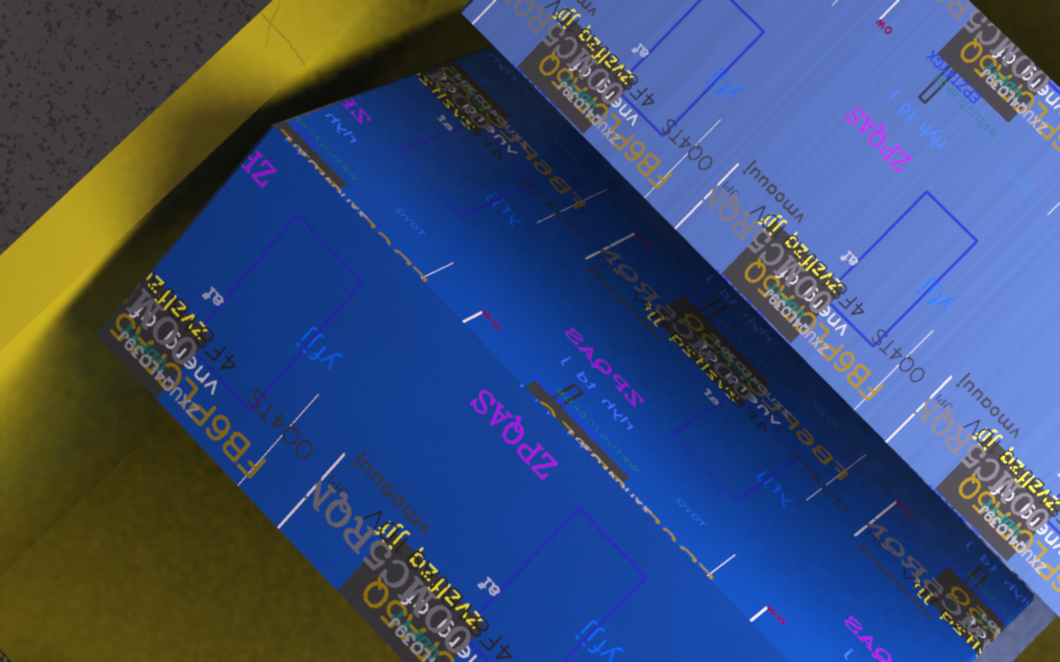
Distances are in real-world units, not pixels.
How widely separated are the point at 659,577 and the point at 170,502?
10.58 inches

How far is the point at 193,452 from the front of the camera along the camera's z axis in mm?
940

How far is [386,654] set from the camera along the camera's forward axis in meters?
0.933

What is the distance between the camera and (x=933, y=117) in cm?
67.9

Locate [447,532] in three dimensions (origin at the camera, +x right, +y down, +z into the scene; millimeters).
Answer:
(-15, 38, 710)

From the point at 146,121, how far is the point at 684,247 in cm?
12.1

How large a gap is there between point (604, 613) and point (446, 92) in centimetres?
12.3

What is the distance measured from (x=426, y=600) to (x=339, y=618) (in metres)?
0.222

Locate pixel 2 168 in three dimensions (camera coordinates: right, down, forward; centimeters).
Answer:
(-13.2, -4.1, 95.2)

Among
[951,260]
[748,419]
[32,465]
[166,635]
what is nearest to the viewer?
[951,260]

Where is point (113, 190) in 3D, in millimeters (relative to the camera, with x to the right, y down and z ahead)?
(-80, -27, 728)

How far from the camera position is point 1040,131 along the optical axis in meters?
0.674

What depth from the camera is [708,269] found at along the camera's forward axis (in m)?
0.785

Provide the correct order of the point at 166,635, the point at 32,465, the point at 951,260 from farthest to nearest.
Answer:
the point at 166,635 > the point at 32,465 > the point at 951,260

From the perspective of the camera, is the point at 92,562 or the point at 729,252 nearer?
the point at 729,252

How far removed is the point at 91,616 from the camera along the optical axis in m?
0.935

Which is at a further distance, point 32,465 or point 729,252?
point 32,465

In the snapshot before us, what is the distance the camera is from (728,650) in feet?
2.269

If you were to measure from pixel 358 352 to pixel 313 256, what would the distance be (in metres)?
0.020

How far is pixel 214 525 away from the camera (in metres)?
0.937

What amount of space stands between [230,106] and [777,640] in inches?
5.84

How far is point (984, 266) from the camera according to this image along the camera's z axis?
67.4cm
